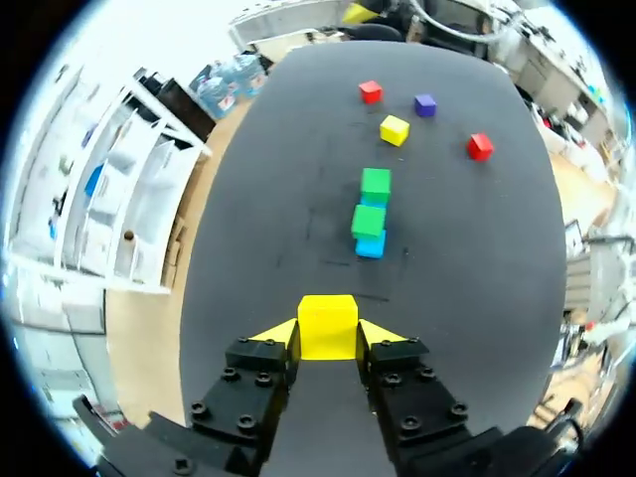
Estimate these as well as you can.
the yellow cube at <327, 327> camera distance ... 10 cm.
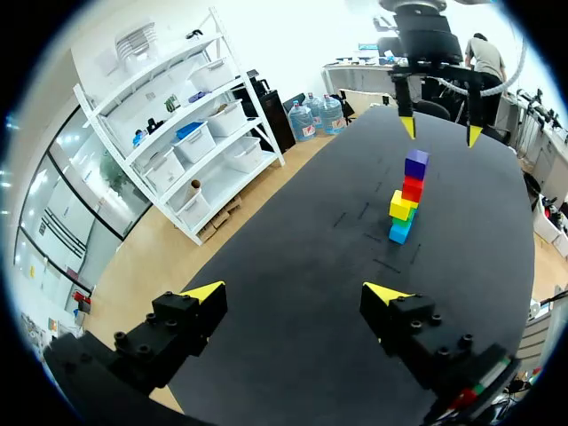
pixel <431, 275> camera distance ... 23 cm.
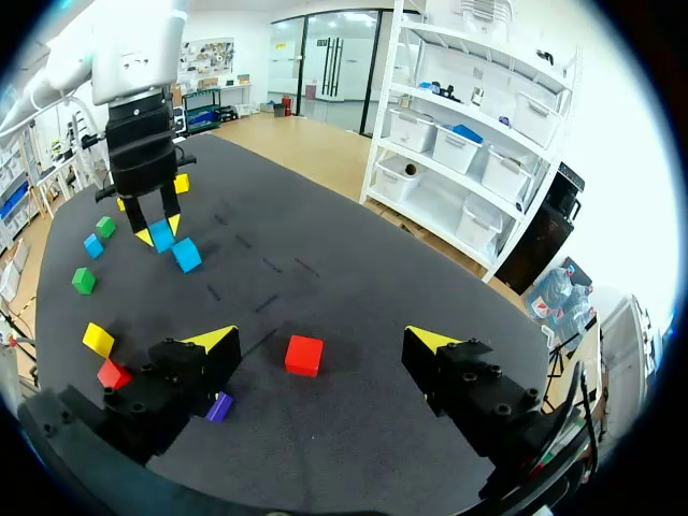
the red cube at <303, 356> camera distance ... 19 cm.
